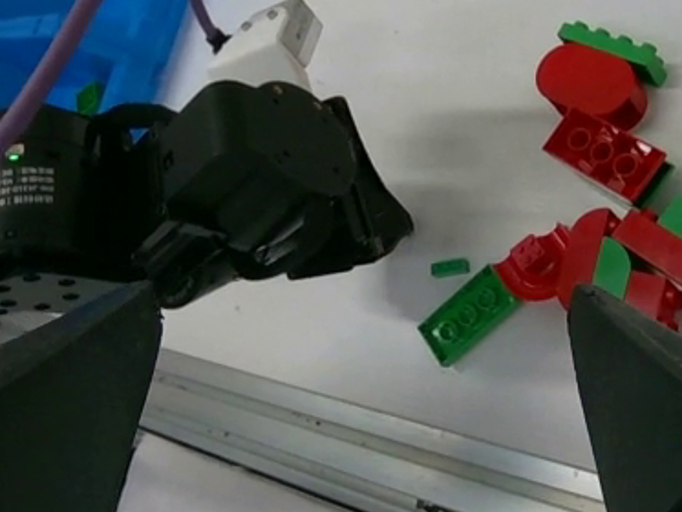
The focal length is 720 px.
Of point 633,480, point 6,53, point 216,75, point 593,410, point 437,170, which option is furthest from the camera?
point 6,53

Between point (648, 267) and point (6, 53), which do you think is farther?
point (6, 53)

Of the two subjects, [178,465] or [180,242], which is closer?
[180,242]

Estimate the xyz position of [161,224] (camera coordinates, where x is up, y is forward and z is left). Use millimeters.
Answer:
(13, 290, 71)

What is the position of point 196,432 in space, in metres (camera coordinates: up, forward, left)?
(-0.139, 0.585, 0.113)

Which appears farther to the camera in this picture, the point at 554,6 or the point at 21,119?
the point at 554,6

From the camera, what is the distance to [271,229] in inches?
11.86

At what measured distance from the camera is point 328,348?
51.7 cm

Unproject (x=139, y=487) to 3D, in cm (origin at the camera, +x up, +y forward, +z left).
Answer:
(-18.2, 58.9, 15.8)

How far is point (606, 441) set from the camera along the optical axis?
4.85 inches

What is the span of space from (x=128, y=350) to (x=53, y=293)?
0.178 metres

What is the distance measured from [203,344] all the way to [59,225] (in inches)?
13.01

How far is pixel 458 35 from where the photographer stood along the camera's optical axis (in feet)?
1.678

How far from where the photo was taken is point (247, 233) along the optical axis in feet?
0.991

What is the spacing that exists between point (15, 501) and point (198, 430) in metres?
0.504

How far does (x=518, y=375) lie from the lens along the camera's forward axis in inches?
16.78

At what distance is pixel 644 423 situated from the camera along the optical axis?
0.104 meters

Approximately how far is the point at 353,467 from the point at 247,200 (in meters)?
0.265

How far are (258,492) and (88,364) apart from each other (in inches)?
16.74

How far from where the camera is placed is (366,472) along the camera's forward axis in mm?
484

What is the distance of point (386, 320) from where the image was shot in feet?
1.616

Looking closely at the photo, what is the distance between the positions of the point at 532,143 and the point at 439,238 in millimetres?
88

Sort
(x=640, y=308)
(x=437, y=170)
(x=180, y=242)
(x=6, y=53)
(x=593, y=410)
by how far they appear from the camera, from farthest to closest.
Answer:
(x=6, y=53), (x=437, y=170), (x=640, y=308), (x=180, y=242), (x=593, y=410)
